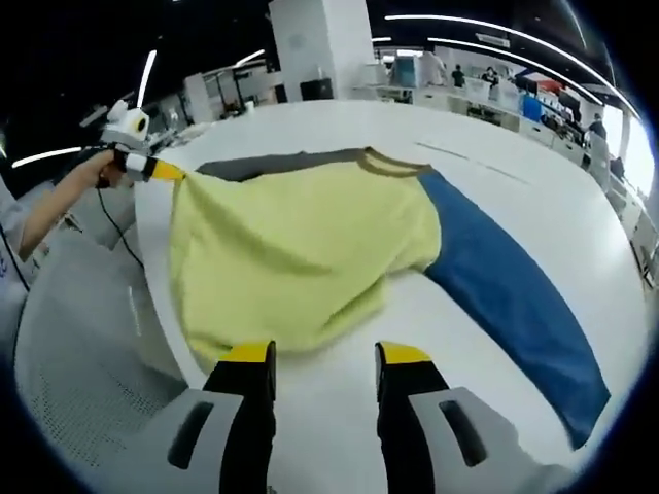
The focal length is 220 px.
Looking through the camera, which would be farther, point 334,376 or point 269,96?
point 269,96

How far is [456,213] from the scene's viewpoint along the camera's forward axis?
0.24 meters

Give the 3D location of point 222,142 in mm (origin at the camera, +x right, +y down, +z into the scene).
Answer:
(-407, -418, 721)

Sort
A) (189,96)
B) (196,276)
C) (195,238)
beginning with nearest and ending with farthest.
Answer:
(196,276) < (195,238) < (189,96)

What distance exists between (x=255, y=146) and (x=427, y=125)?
532 millimetres

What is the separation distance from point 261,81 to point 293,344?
253.65 inches

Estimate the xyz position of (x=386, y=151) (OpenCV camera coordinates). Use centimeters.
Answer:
(12.5, -19.8, 40.5)

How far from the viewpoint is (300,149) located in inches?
18.54

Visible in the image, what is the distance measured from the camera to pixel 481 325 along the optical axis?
0.14m

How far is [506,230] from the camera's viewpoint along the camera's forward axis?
0.697ft

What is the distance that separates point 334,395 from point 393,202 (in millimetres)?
230

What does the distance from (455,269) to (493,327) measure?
7.0cm

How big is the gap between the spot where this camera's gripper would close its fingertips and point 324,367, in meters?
0.04

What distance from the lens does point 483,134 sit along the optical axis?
0.50 m

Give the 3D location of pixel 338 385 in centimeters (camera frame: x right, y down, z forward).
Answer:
(0.9, 9.9, 13.4)

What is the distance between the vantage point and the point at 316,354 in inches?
6.01

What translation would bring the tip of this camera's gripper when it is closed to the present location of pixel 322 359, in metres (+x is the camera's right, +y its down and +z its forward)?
(-0.014, 0.029, 0.022)

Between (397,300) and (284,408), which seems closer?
(284,408)

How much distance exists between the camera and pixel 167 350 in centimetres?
16.1

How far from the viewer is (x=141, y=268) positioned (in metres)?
0.26

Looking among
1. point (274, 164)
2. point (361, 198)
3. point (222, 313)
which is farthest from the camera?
point (274, 164)

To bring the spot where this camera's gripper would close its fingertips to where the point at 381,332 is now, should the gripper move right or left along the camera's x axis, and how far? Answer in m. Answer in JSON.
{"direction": "right", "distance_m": 0.033}

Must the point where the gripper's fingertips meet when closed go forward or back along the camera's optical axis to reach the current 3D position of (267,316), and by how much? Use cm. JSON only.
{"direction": "forward", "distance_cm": 3.8}

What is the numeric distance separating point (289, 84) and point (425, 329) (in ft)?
11.96

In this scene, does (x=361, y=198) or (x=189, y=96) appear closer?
(x=361, y=198)

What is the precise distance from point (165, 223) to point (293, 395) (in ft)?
1.27

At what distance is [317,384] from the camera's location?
137 mm
